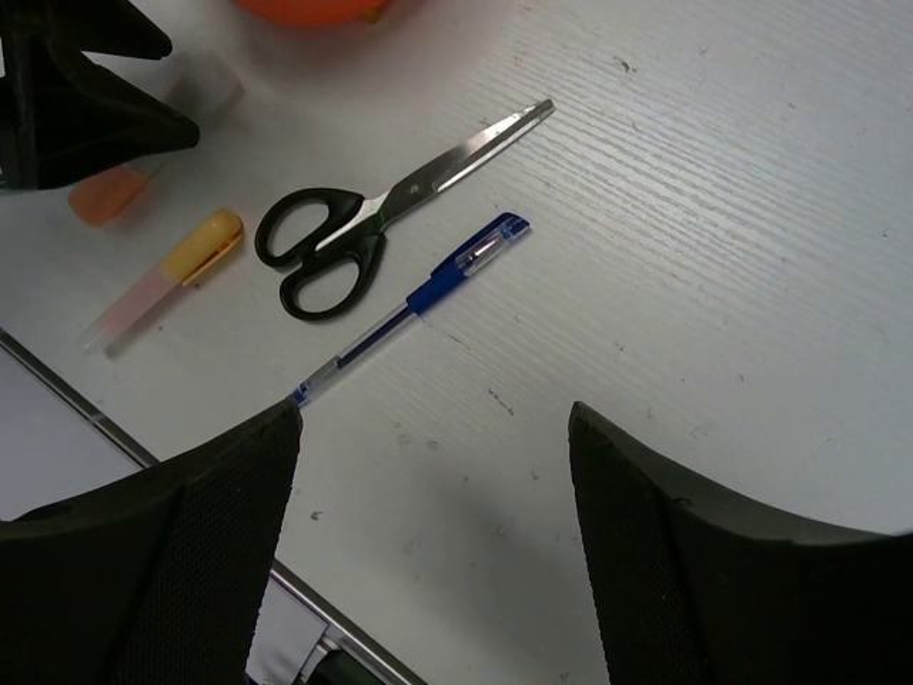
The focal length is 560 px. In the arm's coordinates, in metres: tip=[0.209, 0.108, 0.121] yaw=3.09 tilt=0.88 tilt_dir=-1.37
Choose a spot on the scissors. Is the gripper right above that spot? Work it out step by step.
Scissors: pixel (350, 236)
Where the gripper would land: (514, 377)
Offset right in the image ≈ -0.079 m
Offset up in the image ≈ 0.067 m
Image right, in the arm's axes = (cos(yaw), sin(yaw)) = (cos(3.09), sin(3.09)) = (-0.999, 0.052)
Image up, in the arm's axes = (-sin(yaw), cos(yaw)) = (-0.052, -0.999)
Move = offset right × image right + offset up × image up = -0.079 × (-0.999, 0.052) + 0.067 × (-0.052, -0.999) = (0.075, -0.071) m
Goal = tip + move = (0.209, 0.108) + (0.075, -0.071) = (0.284, 0.037) m
Length of the move = √(0.075² + (-0.071)²) = 0.103 m
Lined up (within 0.02 m)? 0.103 ≥ 0.02, so no
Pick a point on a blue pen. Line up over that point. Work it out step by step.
Blue pen: pixel (508, 227)
Where the gripper would land: (514, 377)
Offset right in the image ≈ -0.001 m
Offset up in the image ≈ 0.067 m
Image right, in the arm's axes = (cos(yaw), sin(yaw)) = (cos(3.09), sin(3.09)) = (-0.999, 0.052)
Image up, in the arm's axes = (-sin(yaw), cos(yaw)) = (-0.052, -0.999)
Move = offset right × image right + offset up × image up = -0.001 × (-0.999, 0.052) + 0.067 × (-0.052, -0.999) = (-0.002, -0.067) m
Goal = tip + move = (0.209, 0.108) + (-0.002, -0.067) = (0.207, 0.041) m
Length of the move = √((-0.002)² + (-0.067)²) = 0.067 m
Lined up to begin with (within 0.02 m)? 0.067 ≥ 0.02, so no
